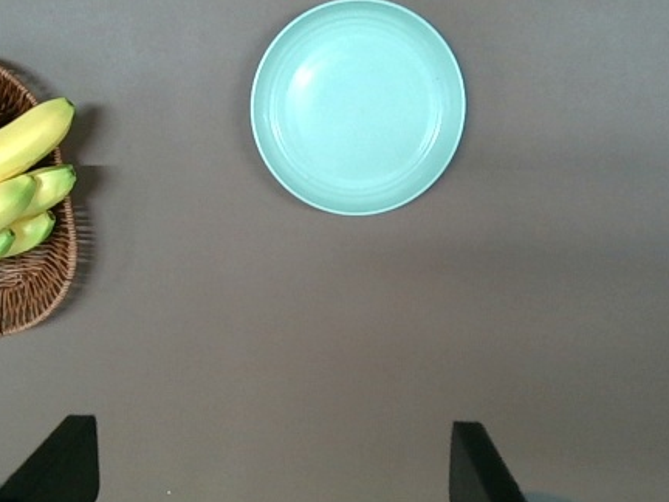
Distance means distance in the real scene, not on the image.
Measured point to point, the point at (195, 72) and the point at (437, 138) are 23.8cm apart.
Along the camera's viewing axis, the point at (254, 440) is 67.1cm out.
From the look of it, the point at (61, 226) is 57.4cm from the camera.
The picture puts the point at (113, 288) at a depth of 62.0cm.
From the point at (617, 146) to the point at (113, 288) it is 52.7cm.
